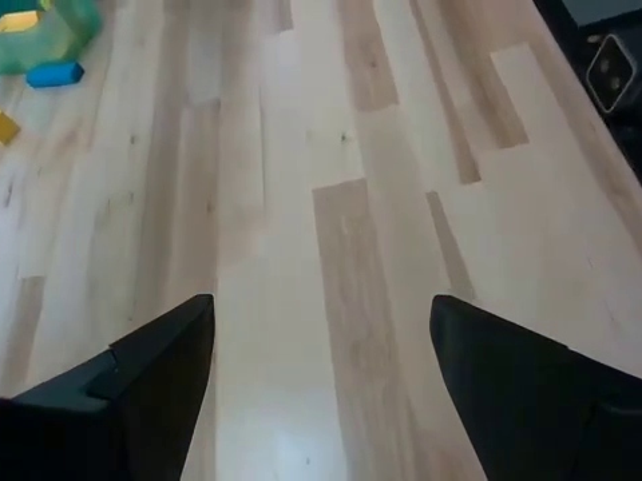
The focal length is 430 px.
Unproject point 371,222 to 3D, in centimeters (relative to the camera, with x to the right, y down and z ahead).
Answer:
(3.9, -1.4, 35.0)

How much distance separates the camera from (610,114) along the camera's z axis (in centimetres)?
33.9

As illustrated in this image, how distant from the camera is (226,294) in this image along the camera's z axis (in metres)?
0.344

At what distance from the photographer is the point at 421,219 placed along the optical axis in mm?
343

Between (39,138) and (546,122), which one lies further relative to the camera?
(39,138)

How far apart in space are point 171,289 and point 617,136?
366 mm

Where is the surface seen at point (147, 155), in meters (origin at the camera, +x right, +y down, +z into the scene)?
(-0.182, -0.089, 0.440)

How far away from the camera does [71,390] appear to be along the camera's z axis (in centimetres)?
5.8

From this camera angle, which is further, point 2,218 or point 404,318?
point 2,218

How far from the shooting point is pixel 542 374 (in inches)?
2.77

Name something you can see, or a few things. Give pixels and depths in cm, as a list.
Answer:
- blue block (54, 74): 52.5 cm

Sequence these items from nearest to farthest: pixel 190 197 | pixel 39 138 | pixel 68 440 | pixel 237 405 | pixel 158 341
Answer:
pixel 68 440 → pixel 158 341 → pixel 237 405 → pixel 190 197 → pixel 39 138

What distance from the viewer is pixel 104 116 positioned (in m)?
0.486

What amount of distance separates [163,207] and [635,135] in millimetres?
388

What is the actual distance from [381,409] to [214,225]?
0.206 m

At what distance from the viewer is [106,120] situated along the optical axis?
1.583 ft

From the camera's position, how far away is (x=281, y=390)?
0.300 meters

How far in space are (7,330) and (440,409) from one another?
14.77 inches
